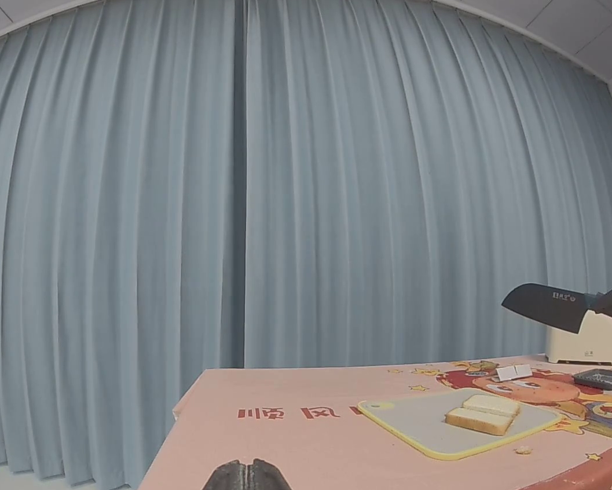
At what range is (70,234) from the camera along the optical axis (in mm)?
1117

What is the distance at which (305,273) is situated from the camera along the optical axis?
1254 mm

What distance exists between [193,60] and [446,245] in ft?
4.901

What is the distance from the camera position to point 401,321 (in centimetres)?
128.0

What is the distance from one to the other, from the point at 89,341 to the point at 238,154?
3.449 ft

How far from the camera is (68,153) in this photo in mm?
1164

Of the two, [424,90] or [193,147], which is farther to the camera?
[424,90]

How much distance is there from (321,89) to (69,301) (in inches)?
61.43

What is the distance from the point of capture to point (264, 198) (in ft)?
4.213

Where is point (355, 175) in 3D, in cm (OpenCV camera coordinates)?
(22.6, -31.4, 139.4)

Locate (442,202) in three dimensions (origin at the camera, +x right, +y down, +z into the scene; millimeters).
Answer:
(650, -215, 1445)

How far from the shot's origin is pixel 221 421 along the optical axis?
0.339 m

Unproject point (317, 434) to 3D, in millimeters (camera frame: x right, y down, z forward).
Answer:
(22, 222, 317)

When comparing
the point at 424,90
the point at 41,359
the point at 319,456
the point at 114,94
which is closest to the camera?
the point at 319,456

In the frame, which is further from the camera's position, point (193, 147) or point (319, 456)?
point (193, 147)

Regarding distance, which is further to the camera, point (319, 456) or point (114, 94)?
point (114, 94)

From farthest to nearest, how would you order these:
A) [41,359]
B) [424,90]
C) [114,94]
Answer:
[424,90]
[114,94]
[41,359]

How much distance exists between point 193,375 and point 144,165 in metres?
0.941

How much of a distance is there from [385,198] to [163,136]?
3.386 feet

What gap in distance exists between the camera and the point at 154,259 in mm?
1166

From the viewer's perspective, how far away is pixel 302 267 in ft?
4.093

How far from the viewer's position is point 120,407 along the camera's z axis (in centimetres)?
103.1

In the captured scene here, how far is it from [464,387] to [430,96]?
1.516 meters
